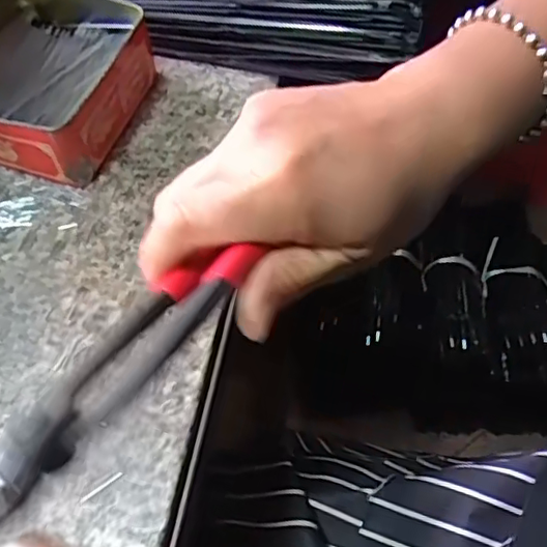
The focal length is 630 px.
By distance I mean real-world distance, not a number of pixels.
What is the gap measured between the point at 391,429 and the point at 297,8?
0.83 meters

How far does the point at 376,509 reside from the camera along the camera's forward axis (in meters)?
0.44

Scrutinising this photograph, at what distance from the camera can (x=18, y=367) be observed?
0.35m

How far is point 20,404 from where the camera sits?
0.34 meters

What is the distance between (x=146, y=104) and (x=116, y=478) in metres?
0.26

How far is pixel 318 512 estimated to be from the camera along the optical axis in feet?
1.46

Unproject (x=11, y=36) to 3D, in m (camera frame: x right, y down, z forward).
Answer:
(-0.172, -0.155, 0.453)

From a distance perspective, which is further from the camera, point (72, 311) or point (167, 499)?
point (72, 311)

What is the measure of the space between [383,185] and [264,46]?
11.09 inches

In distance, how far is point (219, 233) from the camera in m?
0.21

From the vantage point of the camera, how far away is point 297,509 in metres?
0.44

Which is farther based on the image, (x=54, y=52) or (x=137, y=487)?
(x=54, y=52)

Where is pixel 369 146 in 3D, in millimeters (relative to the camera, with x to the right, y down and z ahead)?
(33, -43, 219)

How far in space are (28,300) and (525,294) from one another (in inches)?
35.48

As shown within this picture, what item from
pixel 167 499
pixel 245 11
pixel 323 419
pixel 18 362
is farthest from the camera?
pixel 323 419

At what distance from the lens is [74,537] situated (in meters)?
0.30

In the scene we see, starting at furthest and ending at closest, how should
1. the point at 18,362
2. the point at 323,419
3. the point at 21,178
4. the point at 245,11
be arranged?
the point at 323,419, the point at 245,11, the point at 21,178, the point at 18,362

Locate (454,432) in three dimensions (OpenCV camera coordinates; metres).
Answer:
(0.333, 0.292, 1.109)

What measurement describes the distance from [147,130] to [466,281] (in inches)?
28.55

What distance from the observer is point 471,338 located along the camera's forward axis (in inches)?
37.78

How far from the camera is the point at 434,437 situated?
111.3cm

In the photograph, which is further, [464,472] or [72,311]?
[464,472]

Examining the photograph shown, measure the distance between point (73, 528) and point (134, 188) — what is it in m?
0.21
